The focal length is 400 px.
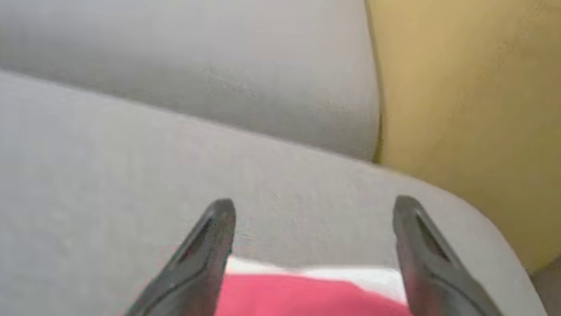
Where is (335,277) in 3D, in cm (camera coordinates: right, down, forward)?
(3.3, 7.3, 23.6)

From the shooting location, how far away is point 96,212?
223 millimetres

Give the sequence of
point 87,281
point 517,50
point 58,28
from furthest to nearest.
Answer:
point 58,28 > point 517,50 > point 87,281

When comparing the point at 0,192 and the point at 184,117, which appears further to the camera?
the point at 184,117

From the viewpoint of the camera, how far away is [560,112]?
0.381 metres

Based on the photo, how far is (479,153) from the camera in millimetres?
434

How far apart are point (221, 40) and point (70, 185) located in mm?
265

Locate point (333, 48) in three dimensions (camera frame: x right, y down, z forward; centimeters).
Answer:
(6.8, -13.9, 51.1)

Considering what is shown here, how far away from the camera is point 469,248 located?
0.310 metres

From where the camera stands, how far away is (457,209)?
0.349 metres

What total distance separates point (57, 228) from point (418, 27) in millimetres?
440

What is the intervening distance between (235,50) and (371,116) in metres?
0.186

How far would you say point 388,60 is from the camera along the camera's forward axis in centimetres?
53.4

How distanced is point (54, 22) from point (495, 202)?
537 millimetres

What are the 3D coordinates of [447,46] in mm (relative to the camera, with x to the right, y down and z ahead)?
(177, -118, 415)

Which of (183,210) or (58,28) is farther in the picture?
(58,28)

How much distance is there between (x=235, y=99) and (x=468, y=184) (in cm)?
29.4

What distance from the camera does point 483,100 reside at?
0.395m

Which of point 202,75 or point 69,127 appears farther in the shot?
point 202,75

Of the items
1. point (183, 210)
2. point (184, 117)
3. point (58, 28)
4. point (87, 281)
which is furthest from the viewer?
point (58, 28)

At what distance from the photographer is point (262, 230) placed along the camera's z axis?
9.87 inches

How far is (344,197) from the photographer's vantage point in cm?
30.0

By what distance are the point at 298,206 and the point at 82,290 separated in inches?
5.52
